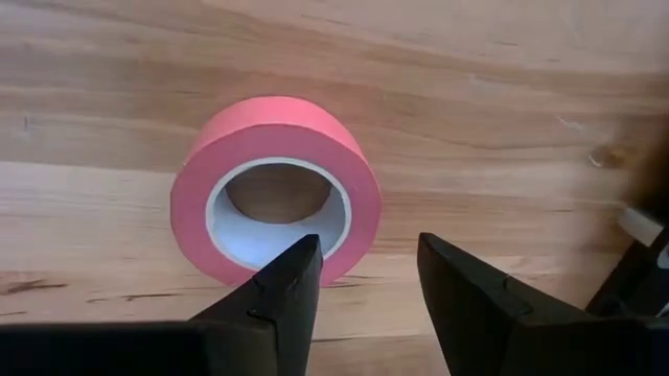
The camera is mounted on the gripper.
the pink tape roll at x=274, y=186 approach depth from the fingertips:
0.021 metres
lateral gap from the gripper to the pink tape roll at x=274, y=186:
left: 0.035 metres
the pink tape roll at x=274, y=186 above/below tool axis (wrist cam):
up: 0.013 metres
